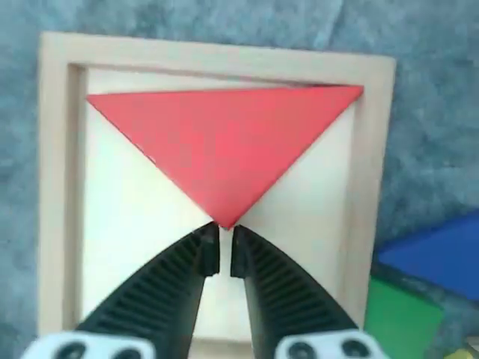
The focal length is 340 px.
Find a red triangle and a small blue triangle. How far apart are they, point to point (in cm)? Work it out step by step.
Red triangle: pixel (223, 143), depth ≈ 12.5 cm
Small blue triangle: pixel (439, 256), depth ≈ 12.8 cm
Difference across the image ≈ 9.1 cm
Depth difference = 12.8 - 12.5 = 0.3 cm
Straight-line distance = sqrt(difference across the image^2 + depth difference^2) = sqrt(9.1^2 + 0.3^2) = 9.1 cm
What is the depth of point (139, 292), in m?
0.089
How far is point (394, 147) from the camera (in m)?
0.130
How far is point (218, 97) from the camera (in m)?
0.124
